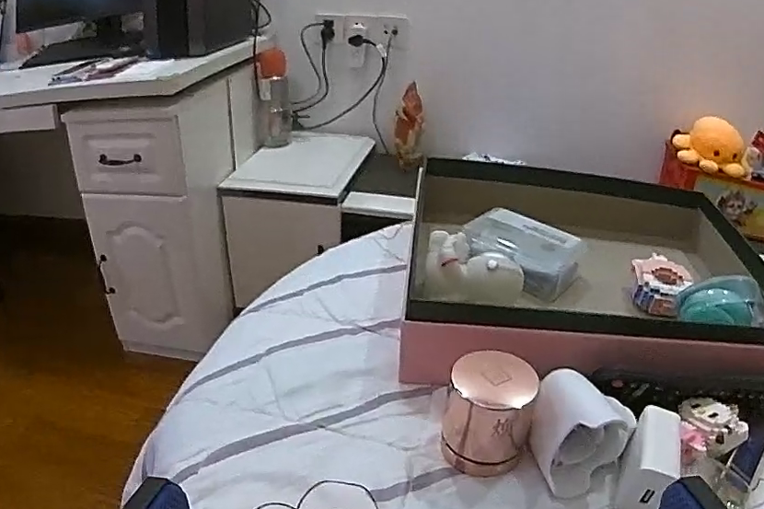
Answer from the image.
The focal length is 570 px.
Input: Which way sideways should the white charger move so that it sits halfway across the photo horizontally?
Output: left
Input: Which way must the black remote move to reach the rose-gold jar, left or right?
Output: left
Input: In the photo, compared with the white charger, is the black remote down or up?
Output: up
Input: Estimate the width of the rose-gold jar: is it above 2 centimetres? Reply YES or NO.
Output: YES
